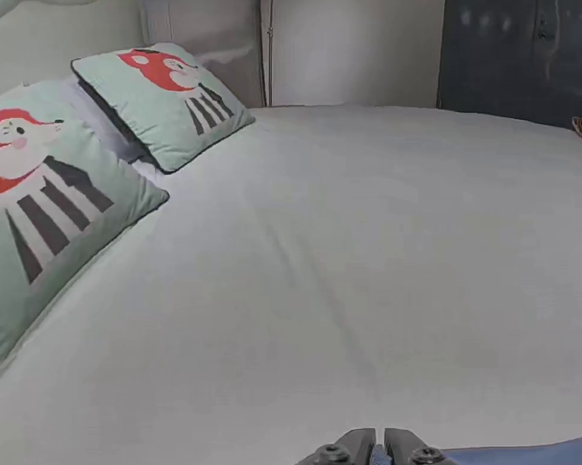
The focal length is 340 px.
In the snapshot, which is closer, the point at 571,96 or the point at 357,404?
the point at 357,404

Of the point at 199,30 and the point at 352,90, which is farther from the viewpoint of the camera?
the point at 352,90

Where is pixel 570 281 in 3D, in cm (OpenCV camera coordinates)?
(31.5, 4.5, 29.2)

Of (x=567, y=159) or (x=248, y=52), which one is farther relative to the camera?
(x=248, y=52)

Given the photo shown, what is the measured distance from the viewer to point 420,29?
2160 millimetres

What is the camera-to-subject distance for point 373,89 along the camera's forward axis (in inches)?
98.40

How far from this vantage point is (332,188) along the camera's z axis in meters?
0.551

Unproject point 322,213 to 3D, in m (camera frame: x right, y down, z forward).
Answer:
(0.043, -0.027, 0.481)

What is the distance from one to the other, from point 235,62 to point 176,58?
1429 mm

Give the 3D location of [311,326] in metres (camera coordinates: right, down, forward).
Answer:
(0.017, 0.085, 0.303)

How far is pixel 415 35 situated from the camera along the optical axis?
2196mm

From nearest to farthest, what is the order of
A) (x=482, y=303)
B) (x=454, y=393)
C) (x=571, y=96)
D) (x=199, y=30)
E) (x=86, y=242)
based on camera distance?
(x=454, y=393) → (x=482, y=303) → (x=86, y=242) → (x=199, y=30) → (x=571, y=96)

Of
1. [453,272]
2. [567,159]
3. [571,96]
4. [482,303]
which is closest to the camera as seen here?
[482,303]

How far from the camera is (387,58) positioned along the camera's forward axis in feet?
7.688

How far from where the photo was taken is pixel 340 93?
101.39 inches

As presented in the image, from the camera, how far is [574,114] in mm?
2067

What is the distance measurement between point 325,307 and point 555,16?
296.3cm

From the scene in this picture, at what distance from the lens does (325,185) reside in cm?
56.3

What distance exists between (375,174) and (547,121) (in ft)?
8.695

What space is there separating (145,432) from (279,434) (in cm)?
11.6

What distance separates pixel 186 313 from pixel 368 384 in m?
0.205

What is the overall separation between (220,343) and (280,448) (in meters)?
0.121

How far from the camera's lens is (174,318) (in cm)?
34.4
